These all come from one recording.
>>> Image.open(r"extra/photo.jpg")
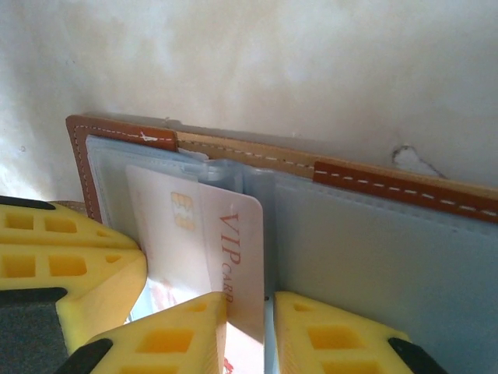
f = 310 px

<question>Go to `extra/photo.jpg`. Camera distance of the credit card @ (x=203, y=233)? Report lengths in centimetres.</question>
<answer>~8.8 cm.</answer>
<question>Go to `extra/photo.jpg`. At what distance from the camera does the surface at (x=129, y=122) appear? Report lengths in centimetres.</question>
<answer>~10.4 cm.</answer>
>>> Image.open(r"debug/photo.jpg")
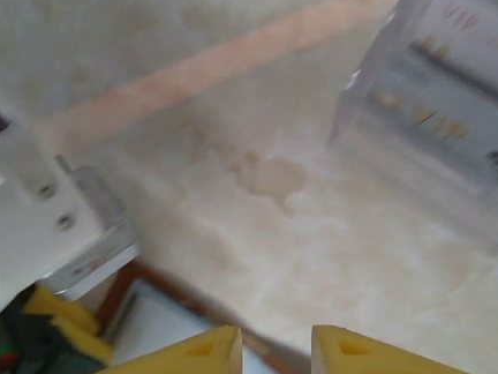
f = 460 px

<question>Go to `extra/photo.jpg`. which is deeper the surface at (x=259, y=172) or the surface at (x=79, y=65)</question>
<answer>The surface at (x=79, y=65).</answer>
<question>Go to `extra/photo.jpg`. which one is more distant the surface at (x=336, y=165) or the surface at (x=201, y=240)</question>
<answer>The surface at (x=201, y=240).</answer>
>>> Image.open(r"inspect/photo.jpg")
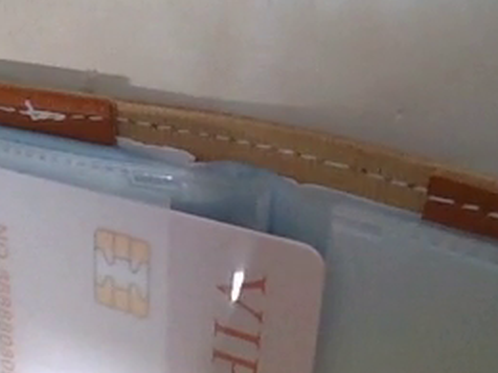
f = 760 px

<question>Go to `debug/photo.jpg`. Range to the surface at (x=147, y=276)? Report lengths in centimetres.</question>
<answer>~27.2 cm.</answer>
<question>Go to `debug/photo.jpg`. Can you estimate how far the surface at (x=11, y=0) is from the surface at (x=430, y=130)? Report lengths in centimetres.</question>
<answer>~30.0 cm.</answer>
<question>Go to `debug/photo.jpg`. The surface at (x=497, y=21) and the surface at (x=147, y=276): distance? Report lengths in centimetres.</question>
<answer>~22.4 cm.</answer>
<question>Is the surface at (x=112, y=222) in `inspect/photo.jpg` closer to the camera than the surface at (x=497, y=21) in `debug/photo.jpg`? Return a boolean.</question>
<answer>True</answer>
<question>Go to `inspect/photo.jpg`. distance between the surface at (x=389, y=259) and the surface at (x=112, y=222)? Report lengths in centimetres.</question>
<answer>~3.7 cm.</answer>
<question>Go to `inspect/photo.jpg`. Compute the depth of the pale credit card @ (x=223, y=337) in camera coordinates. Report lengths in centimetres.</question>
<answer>~10.0 cm.</answer>
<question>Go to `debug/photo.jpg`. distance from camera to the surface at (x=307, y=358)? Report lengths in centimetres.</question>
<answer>~24.4 cm.</answer>
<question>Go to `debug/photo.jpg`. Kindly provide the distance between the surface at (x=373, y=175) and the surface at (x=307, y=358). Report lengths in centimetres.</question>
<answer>~10.5 cm.</answer>
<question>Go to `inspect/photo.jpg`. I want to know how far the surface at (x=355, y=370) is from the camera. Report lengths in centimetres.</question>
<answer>~9.7 cm.</answer>
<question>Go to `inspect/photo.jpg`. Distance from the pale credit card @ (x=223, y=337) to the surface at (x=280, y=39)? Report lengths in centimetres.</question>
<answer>~3.9 cm.</answer>
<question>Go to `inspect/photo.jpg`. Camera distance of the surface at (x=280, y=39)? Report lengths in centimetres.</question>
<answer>~9.3 cm.</answer>
